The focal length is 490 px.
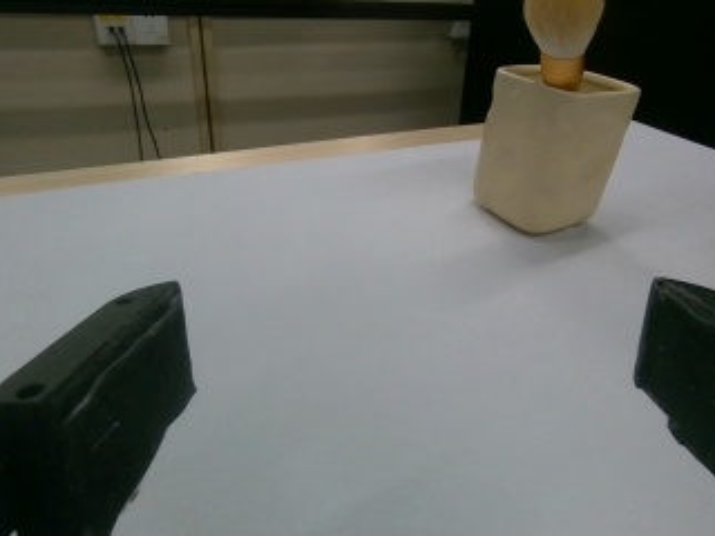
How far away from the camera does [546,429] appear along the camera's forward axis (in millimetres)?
219

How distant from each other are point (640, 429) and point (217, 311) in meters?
0.222

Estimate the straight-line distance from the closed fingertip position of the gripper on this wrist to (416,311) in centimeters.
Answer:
17.4

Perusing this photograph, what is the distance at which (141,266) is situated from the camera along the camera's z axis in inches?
11.93

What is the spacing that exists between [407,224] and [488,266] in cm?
7.4

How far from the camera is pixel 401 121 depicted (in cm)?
183.6

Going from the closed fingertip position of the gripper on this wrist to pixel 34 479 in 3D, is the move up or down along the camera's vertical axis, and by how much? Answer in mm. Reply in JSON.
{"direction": "down", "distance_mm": 17}

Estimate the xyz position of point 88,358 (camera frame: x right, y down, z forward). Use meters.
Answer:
(-0.035, 0.012, 0.063)

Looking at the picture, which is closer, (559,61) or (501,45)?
(559,61)

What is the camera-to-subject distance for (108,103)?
131.4 cm

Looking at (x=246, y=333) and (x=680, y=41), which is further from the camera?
(x=680, y=41)

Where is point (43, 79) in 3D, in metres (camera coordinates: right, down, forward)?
(-0.785, -0.473, 1.217)

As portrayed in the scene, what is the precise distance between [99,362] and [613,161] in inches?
14.96

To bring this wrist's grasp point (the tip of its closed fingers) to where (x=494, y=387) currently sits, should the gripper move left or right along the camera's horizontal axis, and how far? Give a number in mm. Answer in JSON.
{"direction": "right", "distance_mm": 57}

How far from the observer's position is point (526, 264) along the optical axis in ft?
1.108

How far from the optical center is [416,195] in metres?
0.416

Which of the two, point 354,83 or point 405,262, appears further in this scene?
point 354,83

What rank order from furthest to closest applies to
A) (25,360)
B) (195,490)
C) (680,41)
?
(680,41)
(25,360)
(195,490)

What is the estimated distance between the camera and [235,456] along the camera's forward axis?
0.198 meters

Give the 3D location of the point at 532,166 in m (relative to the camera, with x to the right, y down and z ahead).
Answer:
(0.124, -0.072, 0.341)

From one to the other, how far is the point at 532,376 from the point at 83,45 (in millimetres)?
1390

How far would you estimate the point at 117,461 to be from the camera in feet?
0.219

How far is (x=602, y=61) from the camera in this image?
101.3 cm

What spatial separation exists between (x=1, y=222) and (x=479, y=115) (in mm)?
1311

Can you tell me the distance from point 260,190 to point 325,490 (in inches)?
10.64

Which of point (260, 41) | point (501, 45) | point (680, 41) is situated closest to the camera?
point (680, 41)

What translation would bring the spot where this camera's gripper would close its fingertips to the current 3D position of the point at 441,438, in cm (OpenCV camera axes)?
(2.5, 6.7, 9.8)
